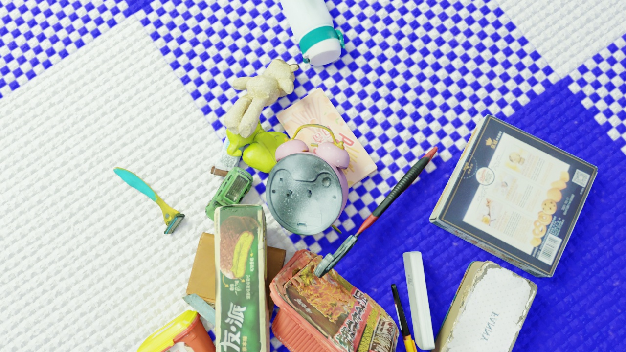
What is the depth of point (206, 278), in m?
0.648
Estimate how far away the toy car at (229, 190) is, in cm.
67.2
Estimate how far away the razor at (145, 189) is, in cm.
68.6
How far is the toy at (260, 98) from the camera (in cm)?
66.8
